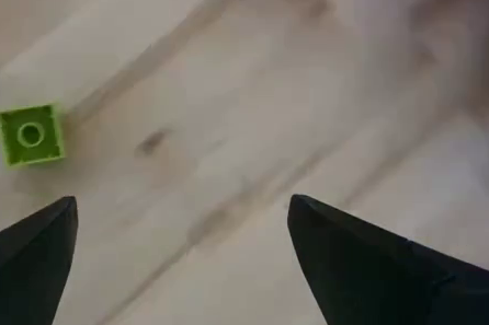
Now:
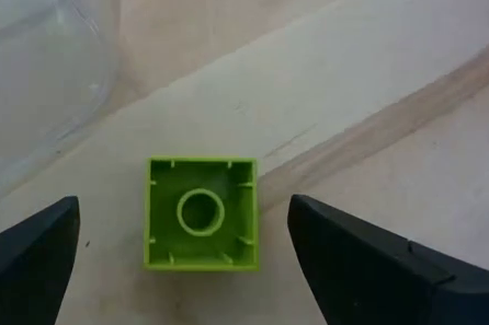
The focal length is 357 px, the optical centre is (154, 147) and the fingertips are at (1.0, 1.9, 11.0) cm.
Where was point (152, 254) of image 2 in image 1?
[11, 160]
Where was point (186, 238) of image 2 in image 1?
[26, 148]
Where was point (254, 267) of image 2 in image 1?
[64, 156]
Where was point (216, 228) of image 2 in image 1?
[40, 141]
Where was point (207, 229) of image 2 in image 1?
[36, 142]
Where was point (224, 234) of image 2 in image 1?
[46, 143]
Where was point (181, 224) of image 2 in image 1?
[21, 143]
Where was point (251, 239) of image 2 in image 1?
[56, 143]
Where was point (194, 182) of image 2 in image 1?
[25, 119]
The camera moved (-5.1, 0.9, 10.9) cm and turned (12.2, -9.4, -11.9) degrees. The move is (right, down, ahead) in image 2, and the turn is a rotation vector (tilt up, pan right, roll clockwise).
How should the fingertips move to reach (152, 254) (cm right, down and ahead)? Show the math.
Same point in image 1: (11, 160)
Lens distortion: small
With the camera's turn undone = (11, 160) rotated by (-12.2, 9.4, 11.9) degrees = (65, 211)
Shift in x = 65 - 152 = -87 px
Pixels from centre = 65 - 154 = -89 px
Depth = (focal length * move right - pixels from centre * move ahead) / shift = (357 * (-5.1) - (-89) * 10.9) / (-87) = (-1820.7 - (-970.1)) / (-87) = -850.6 / (-87) = 9.8 cm
Right of the camera = (x - centre x) * depth / focal length = (152 - 154) * 9.8 / 357 = -0.1 cm
Down from the camera = (y - centre y) * depth / focal length = (254 - 147) * 9.8 / 357 = 2.9 cm
From the fingertips = (right, down, depth) - fingertips = (-0.1, 2.9, 9.8) - (1.0, 1.9, 11.0) = (-1.1, 1.0, -1.2) cm
Between the fingers? yes
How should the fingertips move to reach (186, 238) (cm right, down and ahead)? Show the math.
Same point in image 1: (26, 148)
Lens distortion: small
With the camera's turn undone = (26, 148) rotated by (-12.2, 9.4, 11.9) degrees = (82, 203)
Shift in x = 82 - 186 = -104 px
Pixels from centre = 82 - 154 = -72 px
Depth = (focal length * move right - pixels from centre * move ahead) / shift = (357 * (-5.1) - (-72) * 10.9) / (-104) = (-1820.7 - (-784.8)) / (-104) = -1035.9 / (-104) = 10.0 cm
Right of the camera = (x - centre x) * depth / focal length = (186 - 154) * 10.0 / 357 = 0.9 cm
Down from the camera = (y - centre y) * depth / focal length = (238 - 147) * 10.0 / 357 = 2.5 cm
From the fingertips = (right, down, depth) - fingertips = (0.9, 2.5, 10.0) - (1.0, 1.9, 11.0) = (-0.1, 0.6, -1.0) cm
Between the fingers? yes
